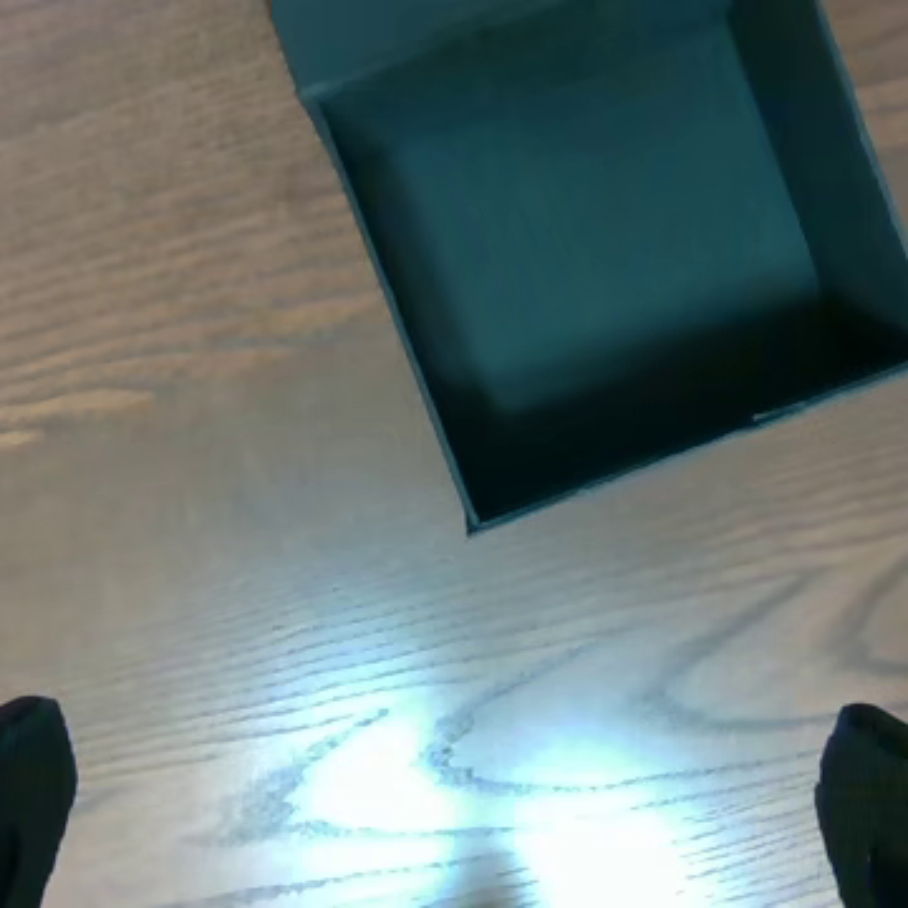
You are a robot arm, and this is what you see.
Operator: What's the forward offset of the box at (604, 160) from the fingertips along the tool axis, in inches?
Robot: 13.4 in.
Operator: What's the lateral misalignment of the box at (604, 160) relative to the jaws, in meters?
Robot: 0.078 m to the right.
